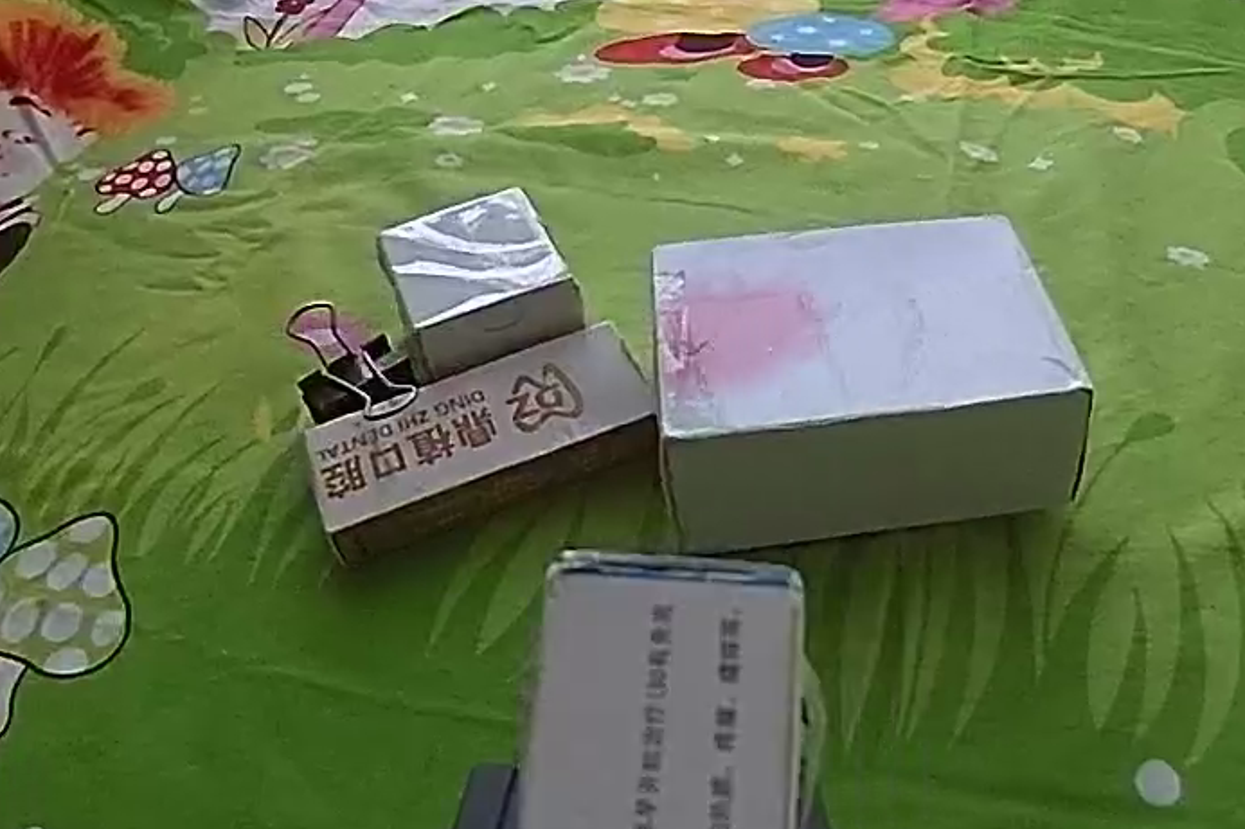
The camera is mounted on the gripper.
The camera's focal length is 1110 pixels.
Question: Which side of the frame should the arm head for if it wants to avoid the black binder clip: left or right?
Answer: Right

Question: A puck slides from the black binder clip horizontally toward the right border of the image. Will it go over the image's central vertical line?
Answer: Yes

